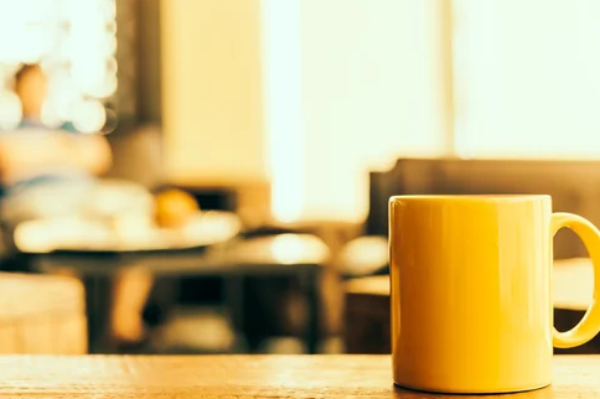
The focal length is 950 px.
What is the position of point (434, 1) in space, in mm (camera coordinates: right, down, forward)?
(699, -1027, 4949)

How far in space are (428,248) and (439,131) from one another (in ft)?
14.7

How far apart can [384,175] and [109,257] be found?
1.27 meters

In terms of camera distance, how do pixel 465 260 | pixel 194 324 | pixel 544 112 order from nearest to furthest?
pixel 465 260, pixel 194 324, pixel 544 112

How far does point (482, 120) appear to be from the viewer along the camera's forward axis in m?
4.99

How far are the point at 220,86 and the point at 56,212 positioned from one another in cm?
171

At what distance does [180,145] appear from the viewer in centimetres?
490

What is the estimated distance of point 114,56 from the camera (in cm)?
481

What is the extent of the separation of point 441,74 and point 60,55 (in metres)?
1.94

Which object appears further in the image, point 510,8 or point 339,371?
point 510,8

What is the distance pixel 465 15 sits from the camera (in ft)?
16.4

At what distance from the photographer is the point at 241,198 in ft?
13.4

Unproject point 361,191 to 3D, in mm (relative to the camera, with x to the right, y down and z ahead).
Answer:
(313, -41, 4858)

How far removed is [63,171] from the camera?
364 centimetres

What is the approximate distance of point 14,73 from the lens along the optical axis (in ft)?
14.5

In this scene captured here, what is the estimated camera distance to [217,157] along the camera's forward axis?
4.88 meters

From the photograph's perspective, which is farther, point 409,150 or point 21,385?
point 409,150

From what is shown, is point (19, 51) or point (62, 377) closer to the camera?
point (62, 377)

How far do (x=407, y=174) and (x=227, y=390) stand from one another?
0.90m

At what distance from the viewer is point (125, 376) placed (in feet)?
2.02

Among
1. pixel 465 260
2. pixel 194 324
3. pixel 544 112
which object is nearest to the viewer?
pixel 465 260

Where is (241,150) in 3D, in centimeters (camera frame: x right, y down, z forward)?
(-30, -25, 488)

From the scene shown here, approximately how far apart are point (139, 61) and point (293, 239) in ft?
6.74
